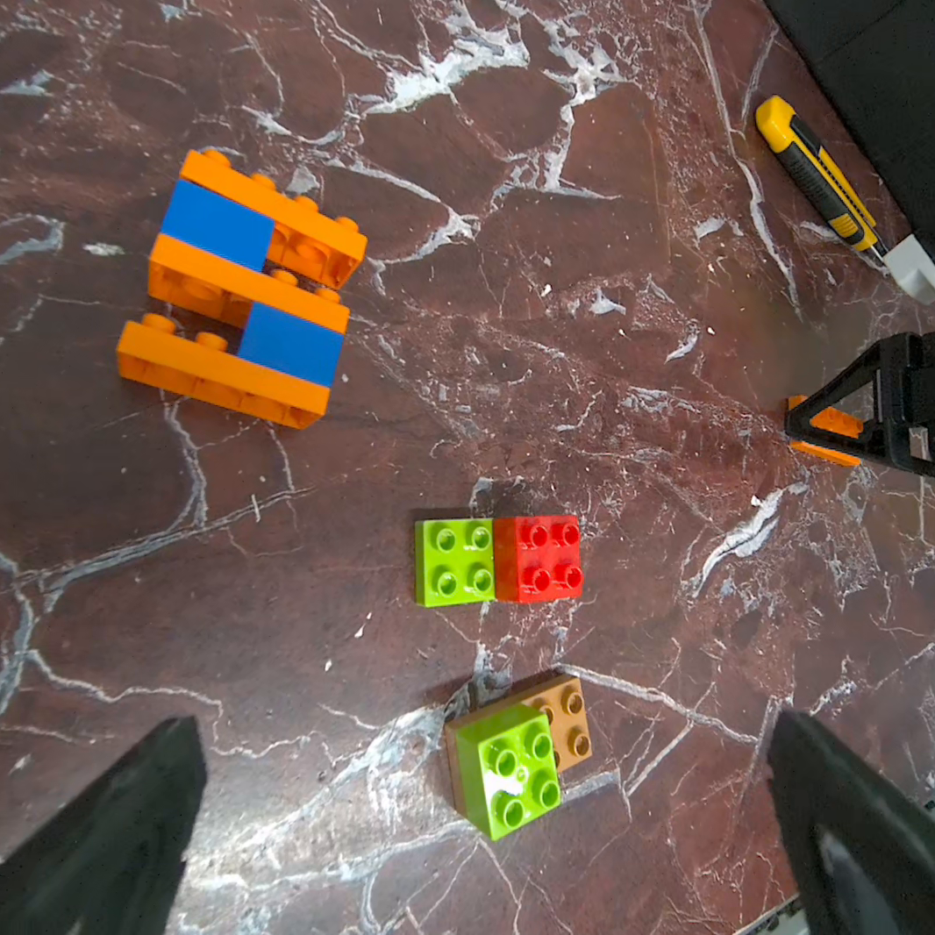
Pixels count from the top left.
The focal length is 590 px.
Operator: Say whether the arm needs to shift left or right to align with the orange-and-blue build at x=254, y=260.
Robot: Left.
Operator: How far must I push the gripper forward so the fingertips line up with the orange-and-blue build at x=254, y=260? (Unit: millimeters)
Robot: 136 millimeters.
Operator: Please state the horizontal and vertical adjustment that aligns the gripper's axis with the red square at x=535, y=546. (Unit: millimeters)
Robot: 21 millimeters right, 63 millimeters down.
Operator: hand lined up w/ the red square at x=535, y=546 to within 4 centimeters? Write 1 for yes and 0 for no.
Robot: 0
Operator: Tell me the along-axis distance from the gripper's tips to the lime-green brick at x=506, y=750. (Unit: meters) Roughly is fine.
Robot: 0.08 meters.
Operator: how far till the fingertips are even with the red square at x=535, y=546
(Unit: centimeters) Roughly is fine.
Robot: 12 centimeters.
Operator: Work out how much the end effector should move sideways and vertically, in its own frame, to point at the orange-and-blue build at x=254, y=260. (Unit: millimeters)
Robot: 77 millimeters left, 40 millimeters up.
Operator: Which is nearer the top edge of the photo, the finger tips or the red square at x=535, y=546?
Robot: The red square at x=535, y=546.
